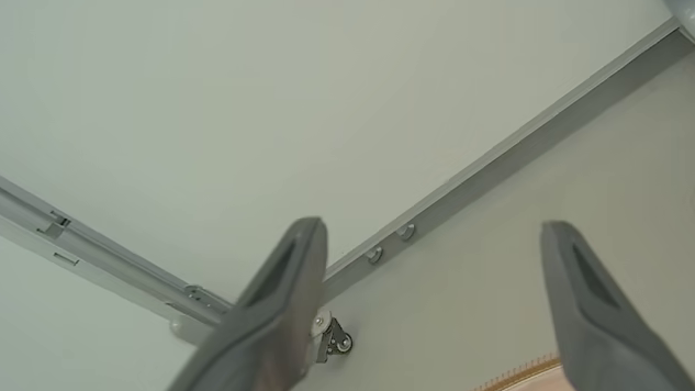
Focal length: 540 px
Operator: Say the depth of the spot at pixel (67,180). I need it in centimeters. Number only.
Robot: 94.1
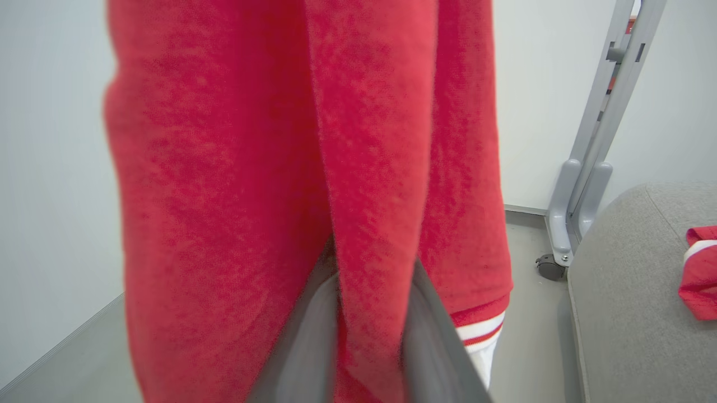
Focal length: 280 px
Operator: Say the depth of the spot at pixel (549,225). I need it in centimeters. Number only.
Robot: 72.5
